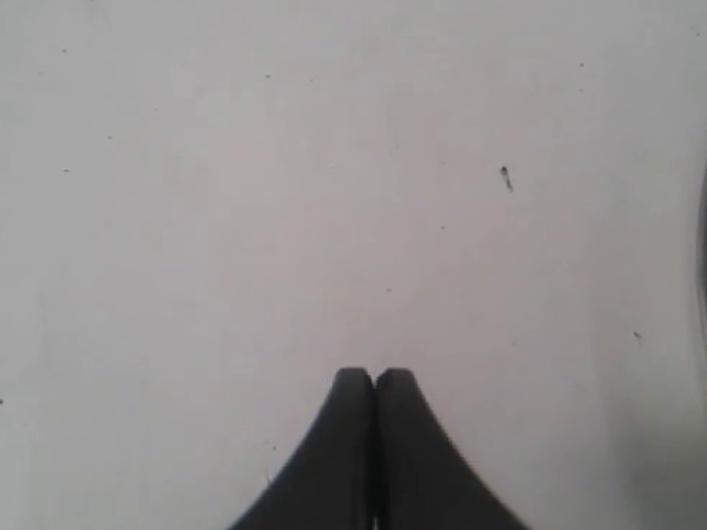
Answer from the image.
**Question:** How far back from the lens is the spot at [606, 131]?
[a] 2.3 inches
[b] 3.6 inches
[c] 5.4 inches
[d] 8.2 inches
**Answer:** [d] 8.2 inches

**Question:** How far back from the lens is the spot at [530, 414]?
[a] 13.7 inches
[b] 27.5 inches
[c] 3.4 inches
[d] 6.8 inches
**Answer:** [d] 6.8 inches

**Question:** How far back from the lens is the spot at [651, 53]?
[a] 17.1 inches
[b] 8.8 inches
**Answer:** [b] 8.8 inches

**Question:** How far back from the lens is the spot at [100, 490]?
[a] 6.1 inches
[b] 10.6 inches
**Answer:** [a] 6.1 inches

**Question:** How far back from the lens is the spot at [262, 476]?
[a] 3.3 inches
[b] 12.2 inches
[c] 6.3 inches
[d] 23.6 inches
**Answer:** [c] 6.3 inches

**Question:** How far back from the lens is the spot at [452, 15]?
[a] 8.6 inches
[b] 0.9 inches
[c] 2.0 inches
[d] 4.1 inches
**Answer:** [a] 8.6 inches

